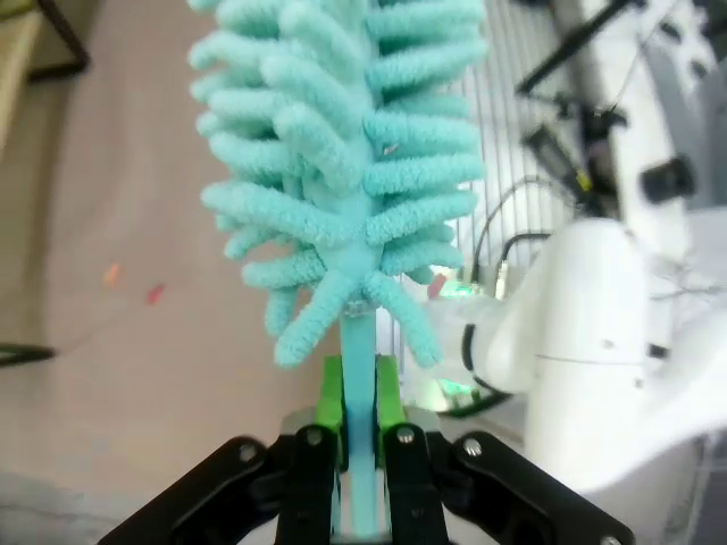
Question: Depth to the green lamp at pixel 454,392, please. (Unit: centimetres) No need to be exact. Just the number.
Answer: 64

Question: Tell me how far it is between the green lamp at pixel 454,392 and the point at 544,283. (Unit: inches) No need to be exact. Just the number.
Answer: 14

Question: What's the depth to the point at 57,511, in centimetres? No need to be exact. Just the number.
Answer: 42

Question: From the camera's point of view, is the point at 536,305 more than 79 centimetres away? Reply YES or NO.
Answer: NO

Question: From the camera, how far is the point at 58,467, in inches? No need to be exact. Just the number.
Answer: 16

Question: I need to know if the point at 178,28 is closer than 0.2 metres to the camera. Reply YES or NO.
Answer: NO

